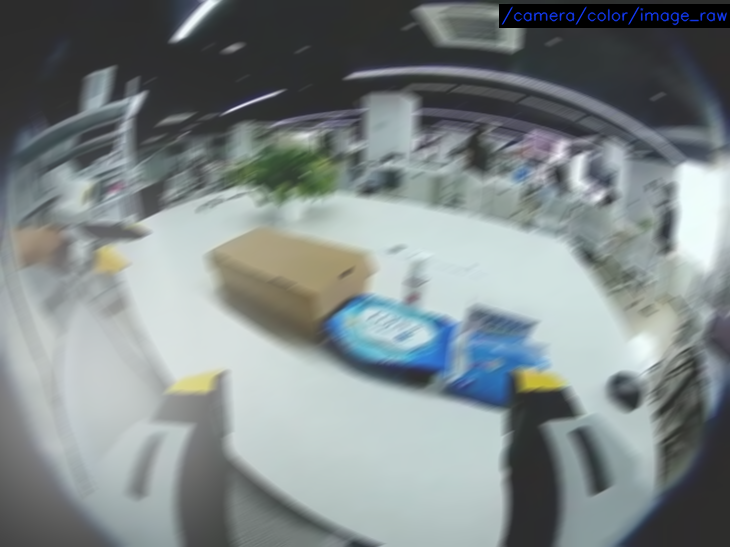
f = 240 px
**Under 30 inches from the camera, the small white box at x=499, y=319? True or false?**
True.

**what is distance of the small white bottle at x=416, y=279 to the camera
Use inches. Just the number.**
14.0

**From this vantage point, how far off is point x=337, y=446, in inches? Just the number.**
8.2

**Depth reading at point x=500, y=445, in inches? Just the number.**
7.6

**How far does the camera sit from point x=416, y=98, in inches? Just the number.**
197.0

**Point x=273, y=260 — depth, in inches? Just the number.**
15.2

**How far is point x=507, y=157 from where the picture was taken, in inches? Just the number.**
199.3

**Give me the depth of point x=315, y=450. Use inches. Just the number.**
7.9

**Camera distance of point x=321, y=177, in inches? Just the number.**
30.6

